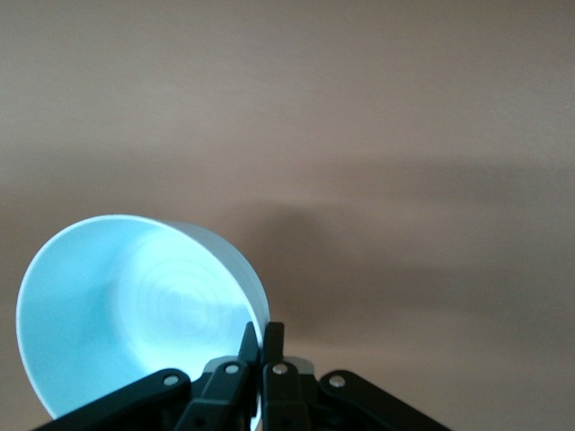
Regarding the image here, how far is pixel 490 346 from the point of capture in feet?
0.918

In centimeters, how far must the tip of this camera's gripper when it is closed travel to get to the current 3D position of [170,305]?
6.3

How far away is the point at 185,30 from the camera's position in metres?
0.254

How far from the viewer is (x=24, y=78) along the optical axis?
27.9 centimetres

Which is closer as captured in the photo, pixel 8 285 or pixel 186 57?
pixel 186 57

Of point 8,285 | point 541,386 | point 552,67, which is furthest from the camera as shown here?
point 8,285

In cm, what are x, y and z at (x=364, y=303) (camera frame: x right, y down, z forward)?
(6.1, 7.1, 28.5)

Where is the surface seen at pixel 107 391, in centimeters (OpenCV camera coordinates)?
(-9.4, 8.9, 17.7)

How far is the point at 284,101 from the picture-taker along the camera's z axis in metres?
0.256

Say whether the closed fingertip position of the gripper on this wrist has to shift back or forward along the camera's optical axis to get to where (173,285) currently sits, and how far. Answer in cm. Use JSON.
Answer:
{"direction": "forward", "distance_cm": 2.7}

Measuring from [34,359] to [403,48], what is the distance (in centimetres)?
27.9

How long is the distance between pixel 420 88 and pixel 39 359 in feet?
0.896

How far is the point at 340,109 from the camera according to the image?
25.3 cm

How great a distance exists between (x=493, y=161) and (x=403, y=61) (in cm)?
9.6

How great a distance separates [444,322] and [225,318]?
187 mm

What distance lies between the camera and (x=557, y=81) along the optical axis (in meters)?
0.231

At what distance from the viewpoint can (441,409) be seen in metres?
0.299

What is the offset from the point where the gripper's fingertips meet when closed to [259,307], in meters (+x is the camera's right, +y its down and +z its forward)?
(-0.002, -0.021, -0.017)

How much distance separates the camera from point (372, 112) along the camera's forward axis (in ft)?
0.822

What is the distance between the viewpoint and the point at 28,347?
156mm

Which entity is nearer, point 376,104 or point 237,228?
point 376,104

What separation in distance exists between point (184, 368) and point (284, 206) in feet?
0.441

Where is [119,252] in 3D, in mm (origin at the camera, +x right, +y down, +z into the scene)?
(-91, 19, 185)

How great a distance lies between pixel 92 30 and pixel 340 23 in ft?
0.613

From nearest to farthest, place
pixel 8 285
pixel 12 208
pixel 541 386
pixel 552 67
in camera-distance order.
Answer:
1. pixel 552 67
2. pixel 541 386
3. pixel 12 208
4. pixel 8 285

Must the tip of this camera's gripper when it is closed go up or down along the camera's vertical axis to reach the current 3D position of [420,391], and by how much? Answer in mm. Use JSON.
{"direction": "down", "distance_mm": 91}

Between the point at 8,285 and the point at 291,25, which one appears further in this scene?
the point at 8,285
